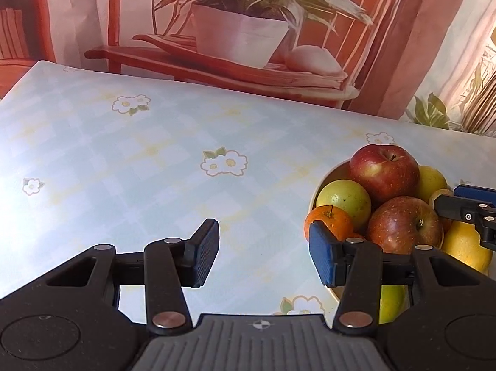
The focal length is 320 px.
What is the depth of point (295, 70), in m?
0.48
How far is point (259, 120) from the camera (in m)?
0.37
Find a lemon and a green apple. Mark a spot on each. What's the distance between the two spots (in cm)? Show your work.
Lemon: pixel (460, 240), depth ~ 23.3 cm
Green apple: pixel (345, 194), depth ~ 25.1 cm
Gap in the image plane ~ 11.6 cm
Depth gap = 25.1 - 23.3 = 1.8 cm
Straight-line distance = sqrt(gap in the image plane**2 + depth gap**2) = sqrt(11.6**2 + 1.8**2) = 11.7 cm
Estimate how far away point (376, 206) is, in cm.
26.8
